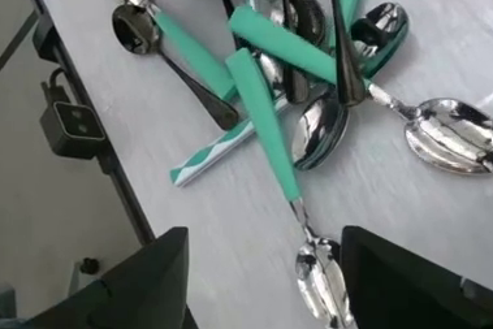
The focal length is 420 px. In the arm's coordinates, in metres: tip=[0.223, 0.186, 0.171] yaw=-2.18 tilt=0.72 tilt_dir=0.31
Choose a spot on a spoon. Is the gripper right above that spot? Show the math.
Spoon: at (320, 282)
Going straight down, the gripper lands at: (409, 214)
Gap right in the picture ≈ -0.049 m
Gap up in the picture ≈ -0.044 m
Picture right, in the arm's axes = (cos(yaw), sin(yaw)) = (cos(-2.18), sin(-2.18)) = (-0.572, -0.820)
Picture up, in the arm's axes = (-sin(yaw), cos(yaw)) = (0.820, -0.572)
Move = gap right · picture right + gap up · picture up = -0.049 · (-0.572, -0.820) + (-0.044) · (0.820, -0.572) = (-0.008, 0.065) m
New position = tip + move = (0.223, 0.186) + (-0.008, 0.065) = (0.215, 0.251) m
Length of the move = √((-0.008)² + 0.065²) = 0.065 m
Lined up (within 0.02 m)? 0.065 ≥ 0.02, so no
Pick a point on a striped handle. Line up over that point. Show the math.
Striped handle: at (211, 154)
Going straight down, the gripper lands at: (409, 214)
Gap right in the picture ≈ -0.137 m
Gap up in the picture ≈ 0.042 m
Picture right, in the arm's axes = (cos(yaw), sin(yaw)) = (cos(-2.18), sin(-2.18)) = (-0.572, -0.820)
Picture up, in the arm's axes = (-sin(yaw), cos(yaw)) = (0.820, -0.572)
Move = gap right · picture right + gap up · picture up = -0.137 · (-0.572, -0.820) + 0.042 · (0.820, -0.572) = (0.113, 0.088) m
New position = tip + move = (0.223, 0.186) + (0.113, 0.088) = (0.336, 0.274) m
Length of the move = √(0.113² + 0.088²) = 0.143 m
Already lined up (within 0.02 m)? 0.143 ≥ 0.02, so no
